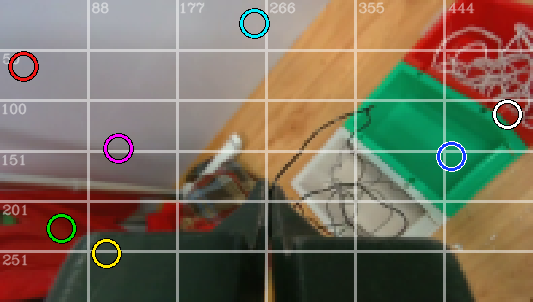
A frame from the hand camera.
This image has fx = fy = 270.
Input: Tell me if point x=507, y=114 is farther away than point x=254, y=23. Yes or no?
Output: No
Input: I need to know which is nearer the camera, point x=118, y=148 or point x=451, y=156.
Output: Point x=451, y=156 is closer to the camera.
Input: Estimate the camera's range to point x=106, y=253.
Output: Point x=106, y=253 sits about 1.3 inches away.
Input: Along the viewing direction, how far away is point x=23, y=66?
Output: That's 14.8 inches.
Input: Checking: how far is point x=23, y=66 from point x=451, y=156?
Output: About 24.3 inches apart.
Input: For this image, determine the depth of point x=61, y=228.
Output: 15.9 inches.
